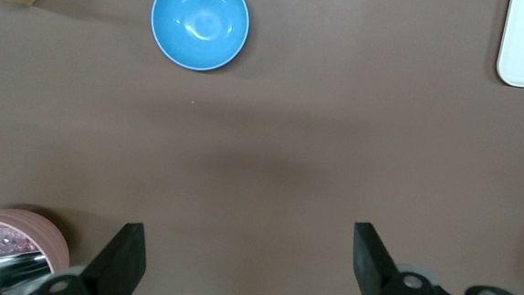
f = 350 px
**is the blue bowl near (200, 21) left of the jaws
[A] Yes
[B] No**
[A]

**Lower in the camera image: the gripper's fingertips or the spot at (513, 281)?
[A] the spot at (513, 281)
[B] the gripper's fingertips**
[A]

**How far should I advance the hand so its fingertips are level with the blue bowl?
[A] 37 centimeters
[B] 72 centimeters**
[A]

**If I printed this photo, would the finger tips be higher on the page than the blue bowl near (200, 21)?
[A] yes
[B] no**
[B]

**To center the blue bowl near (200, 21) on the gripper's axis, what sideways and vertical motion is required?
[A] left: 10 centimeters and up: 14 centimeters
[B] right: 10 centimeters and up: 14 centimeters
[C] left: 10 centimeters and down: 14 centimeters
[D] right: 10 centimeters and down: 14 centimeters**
[A]

